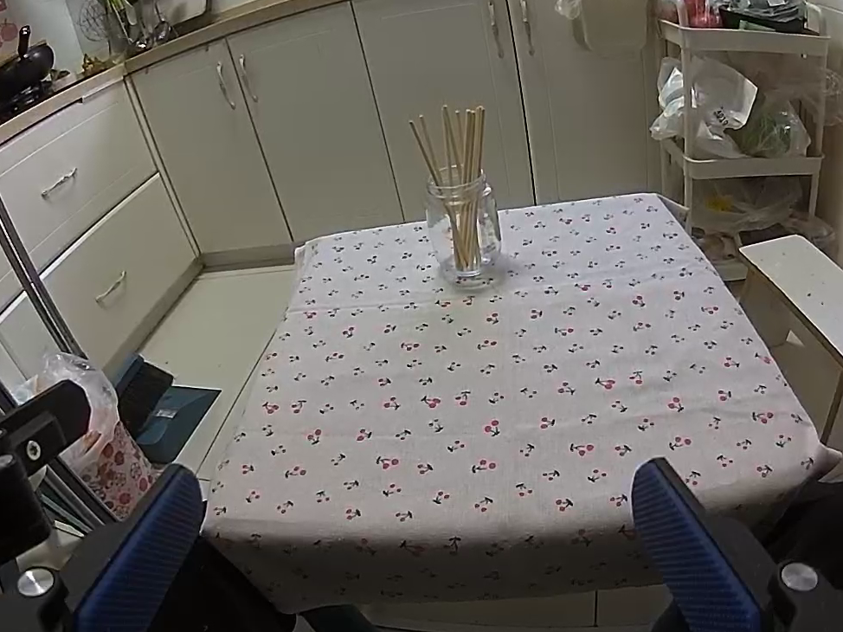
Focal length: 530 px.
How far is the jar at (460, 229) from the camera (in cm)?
61.1
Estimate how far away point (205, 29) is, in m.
1.213
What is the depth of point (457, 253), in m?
0.622
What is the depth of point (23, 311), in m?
1.024
